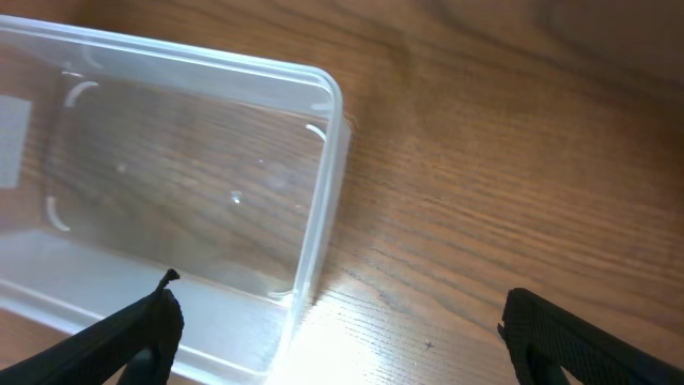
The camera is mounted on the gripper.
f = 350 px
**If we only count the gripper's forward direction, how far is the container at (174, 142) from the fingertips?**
Approx. 23.0 centimetres

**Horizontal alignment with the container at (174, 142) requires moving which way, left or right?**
Left

